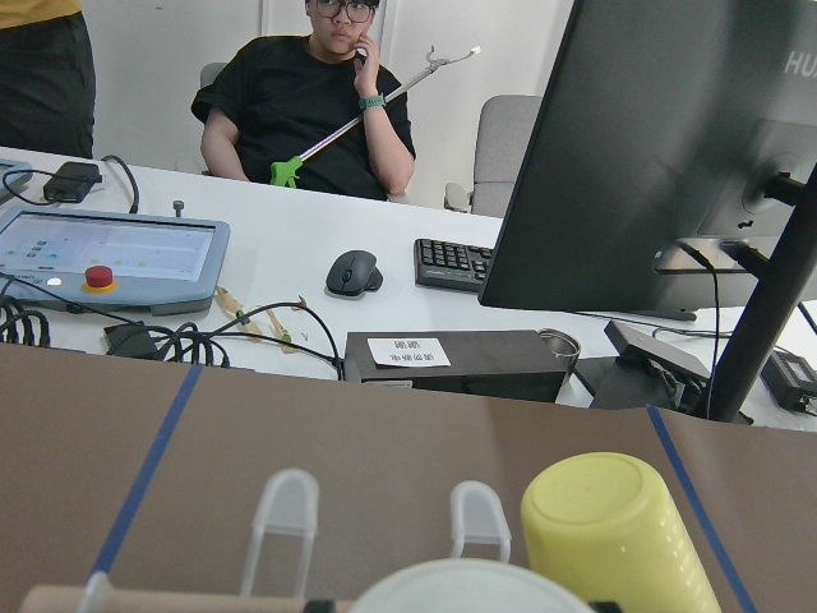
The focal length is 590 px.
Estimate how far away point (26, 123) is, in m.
1.323
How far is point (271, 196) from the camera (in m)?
1.067
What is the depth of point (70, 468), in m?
0.382
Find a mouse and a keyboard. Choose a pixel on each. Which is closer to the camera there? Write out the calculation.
Mouse: at (352, 275), depth ~ 82.2 cm
Keyboard: at (443, 264), depth ~ 91.5 cm
Compare the depths: 82.2 < 91.5
Closer to the camera: mouse
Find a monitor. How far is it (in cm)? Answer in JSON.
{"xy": [679, 102], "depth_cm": 50.0}
